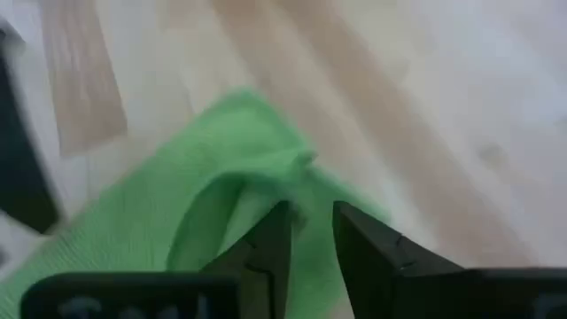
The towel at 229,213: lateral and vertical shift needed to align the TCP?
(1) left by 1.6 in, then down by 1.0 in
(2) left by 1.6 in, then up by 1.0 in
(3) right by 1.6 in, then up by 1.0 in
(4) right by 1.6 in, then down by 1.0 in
1

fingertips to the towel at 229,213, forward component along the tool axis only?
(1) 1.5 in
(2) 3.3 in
1

